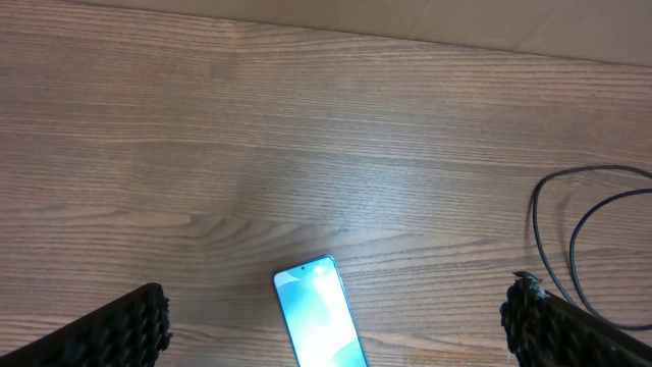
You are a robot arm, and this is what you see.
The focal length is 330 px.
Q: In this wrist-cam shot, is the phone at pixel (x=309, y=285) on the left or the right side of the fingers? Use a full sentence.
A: The lateral correction needed for the phone at pixel (x=309, y=285) is to the left.
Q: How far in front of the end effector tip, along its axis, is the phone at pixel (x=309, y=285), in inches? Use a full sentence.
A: Counting only the direction the gripper points, the phone at pixel (x=309, y=285) is ahead of the jaw tips by 8.8 in.
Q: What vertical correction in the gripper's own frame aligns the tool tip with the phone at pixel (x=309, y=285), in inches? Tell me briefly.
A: It's 8.0 in down in the gripper's frame.
